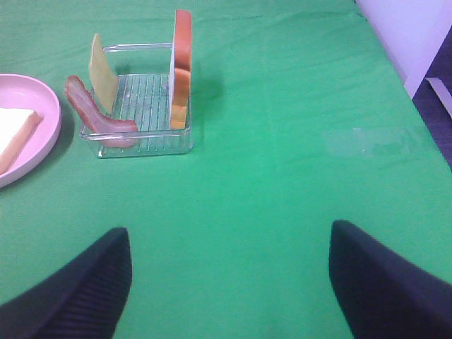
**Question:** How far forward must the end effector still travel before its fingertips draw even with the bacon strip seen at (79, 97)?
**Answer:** 13.0 in forward.

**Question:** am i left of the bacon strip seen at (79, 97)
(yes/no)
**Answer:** No.

